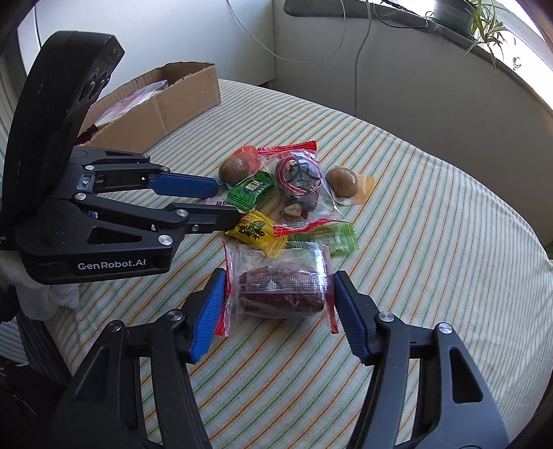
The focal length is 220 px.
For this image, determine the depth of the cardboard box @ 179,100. It's about 8.3 inches away.
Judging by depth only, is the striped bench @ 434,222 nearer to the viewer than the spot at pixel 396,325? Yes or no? No
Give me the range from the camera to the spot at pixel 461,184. Depth: 6.9 inches.
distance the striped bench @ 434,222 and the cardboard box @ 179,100 The distance is about 12.0 inches.
